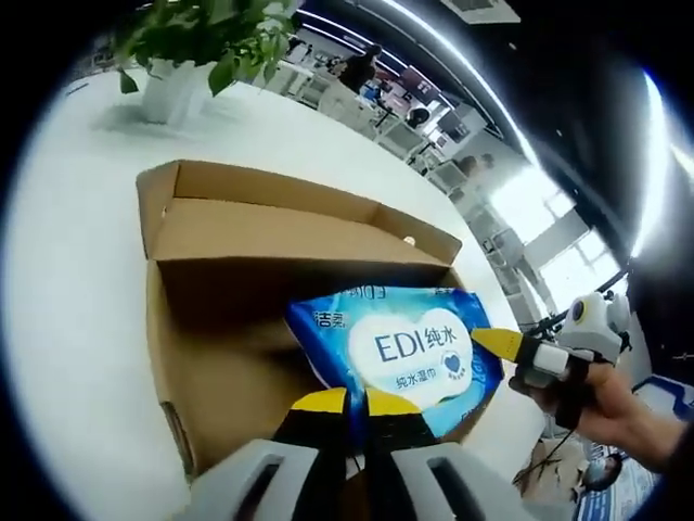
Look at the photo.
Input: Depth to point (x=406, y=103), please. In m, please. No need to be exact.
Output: ~2.24m
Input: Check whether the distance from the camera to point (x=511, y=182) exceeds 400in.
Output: No
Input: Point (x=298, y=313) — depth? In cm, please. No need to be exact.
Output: ~13cm
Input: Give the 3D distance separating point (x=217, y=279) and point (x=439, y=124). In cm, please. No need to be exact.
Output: ~354cm
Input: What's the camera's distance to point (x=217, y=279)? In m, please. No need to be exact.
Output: ~0.11m
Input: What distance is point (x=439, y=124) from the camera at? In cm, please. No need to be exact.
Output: ~254cm
